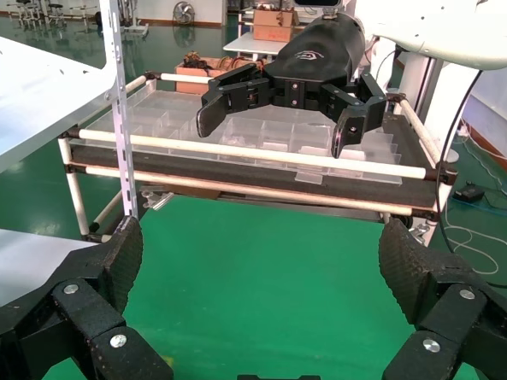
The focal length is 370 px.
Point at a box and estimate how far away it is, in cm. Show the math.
Position in the image: (275, 23)
Edges: (254, 26), (294, 26)
Size in the image = 294 - 254 = 40 px
True size: about 36.4 cm
Distance from the camera = focal length * true size / size in the image = 370 * 36.4 / 40 = 336.7 cm
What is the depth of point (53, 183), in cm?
226.5
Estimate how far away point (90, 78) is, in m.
0.61
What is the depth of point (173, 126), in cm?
118.2
